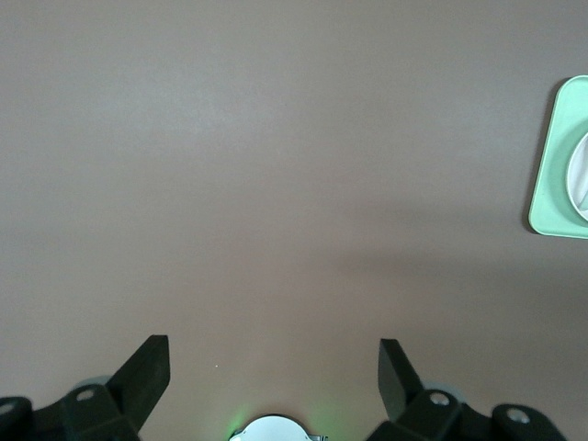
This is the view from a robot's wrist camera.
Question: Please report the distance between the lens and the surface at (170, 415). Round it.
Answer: approximately 29in

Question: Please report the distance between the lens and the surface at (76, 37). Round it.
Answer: approximately 23in

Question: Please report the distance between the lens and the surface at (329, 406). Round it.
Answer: approximately 28in

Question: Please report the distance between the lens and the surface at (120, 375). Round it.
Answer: approximately 5in

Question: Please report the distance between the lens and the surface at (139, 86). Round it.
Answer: approximately 24in

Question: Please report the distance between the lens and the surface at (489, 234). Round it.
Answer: approximately 25in

